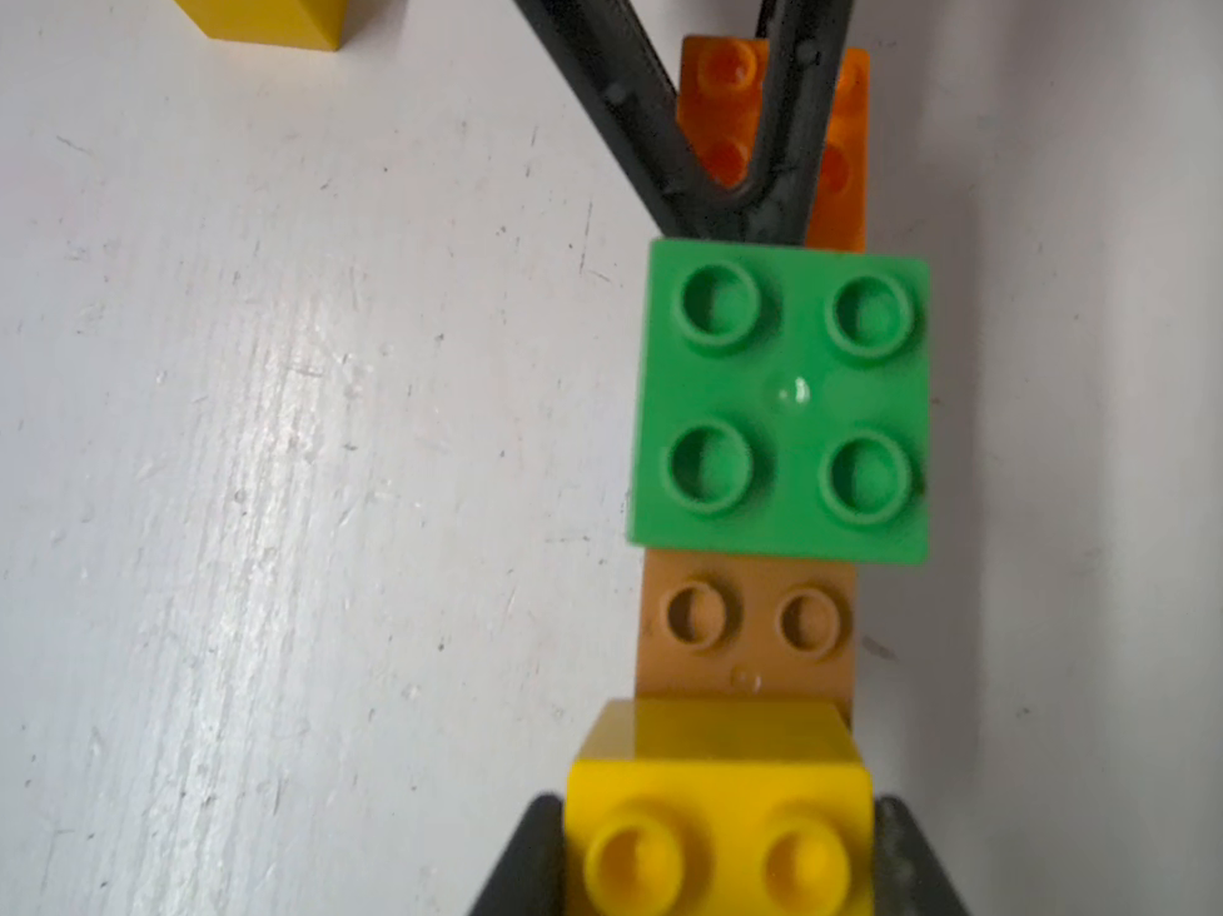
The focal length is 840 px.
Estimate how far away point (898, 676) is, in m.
0.176
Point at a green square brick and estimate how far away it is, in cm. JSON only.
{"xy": [784, 379], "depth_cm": 9.9}
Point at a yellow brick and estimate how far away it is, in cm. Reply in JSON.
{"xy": [717, 796], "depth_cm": 8.6}
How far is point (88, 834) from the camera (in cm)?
16.6
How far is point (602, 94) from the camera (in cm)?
11.6
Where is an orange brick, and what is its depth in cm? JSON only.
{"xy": [742, 620], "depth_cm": 11.0}
